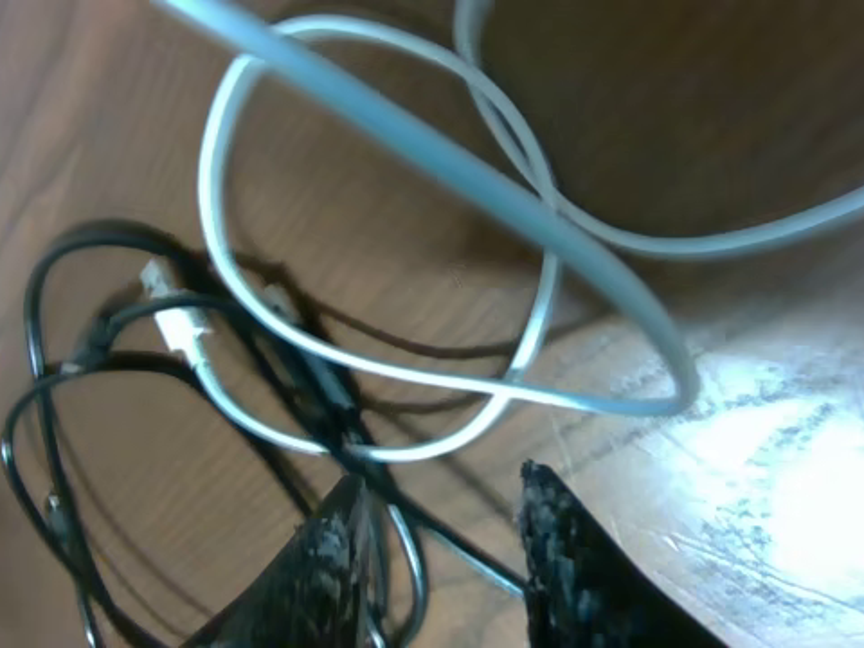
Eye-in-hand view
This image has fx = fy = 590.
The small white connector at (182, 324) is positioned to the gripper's left.
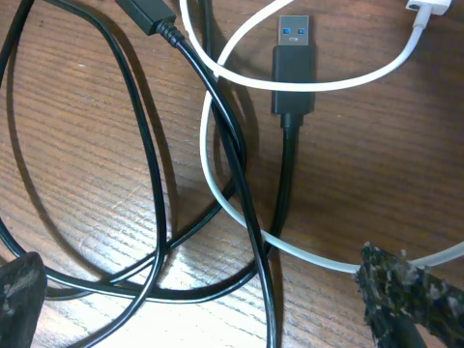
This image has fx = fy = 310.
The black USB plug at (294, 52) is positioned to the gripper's right.
